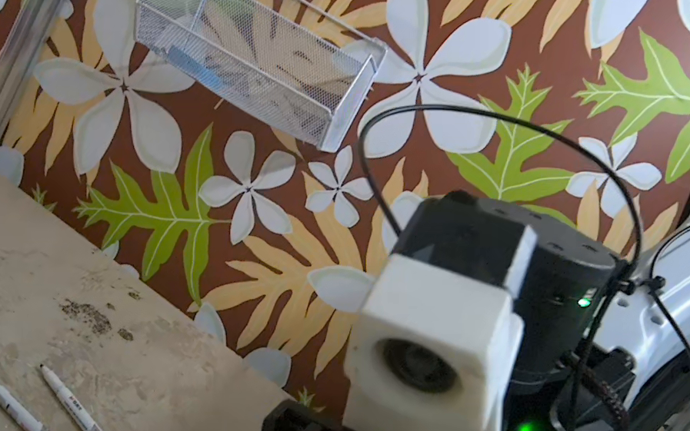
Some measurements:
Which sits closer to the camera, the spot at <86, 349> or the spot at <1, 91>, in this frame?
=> the spot at <86, 349>
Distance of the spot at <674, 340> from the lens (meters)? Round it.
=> 0.33 m
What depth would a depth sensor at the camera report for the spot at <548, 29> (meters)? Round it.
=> 0.68 m
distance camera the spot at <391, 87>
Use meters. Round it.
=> 0.70 m
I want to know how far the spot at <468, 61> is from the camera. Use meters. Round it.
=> 0.69 m
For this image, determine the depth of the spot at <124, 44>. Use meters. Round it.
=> 0.74 m
